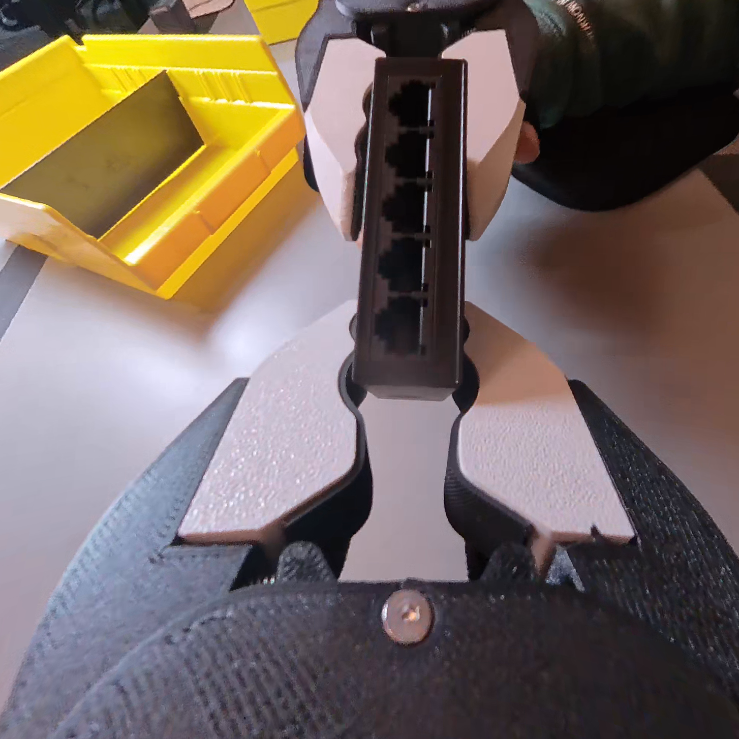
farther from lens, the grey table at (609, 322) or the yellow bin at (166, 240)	the yellow bin
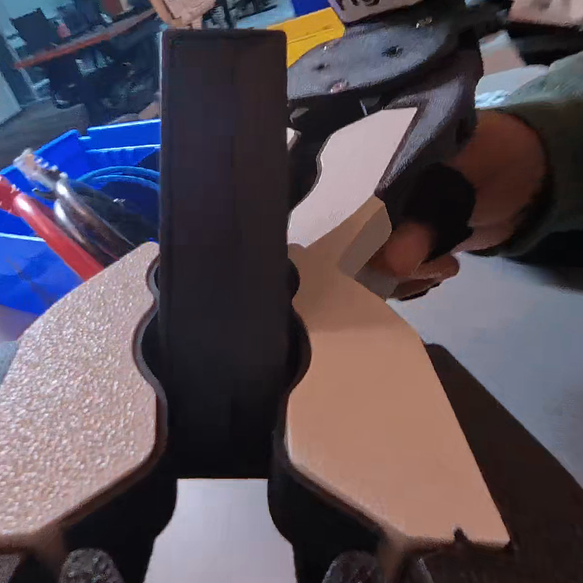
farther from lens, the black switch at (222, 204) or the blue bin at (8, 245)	the blue bin
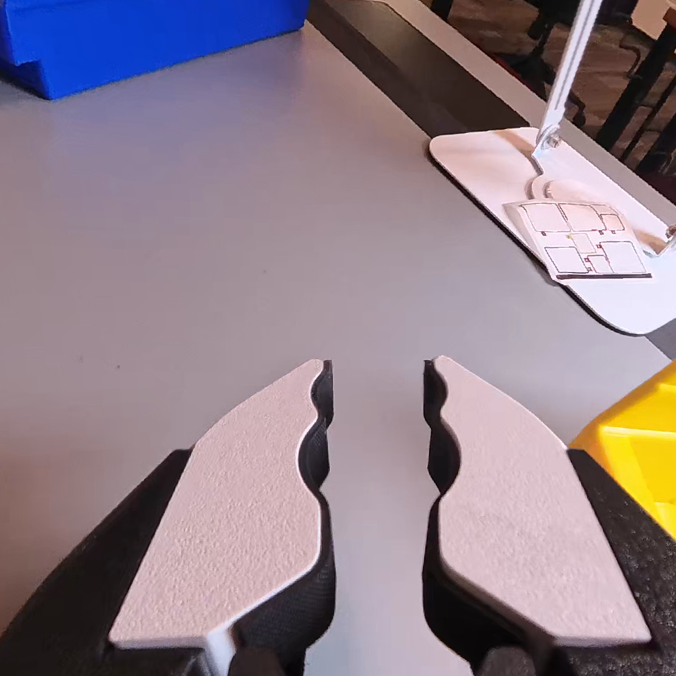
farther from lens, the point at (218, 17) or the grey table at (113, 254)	the point at (218, 17)
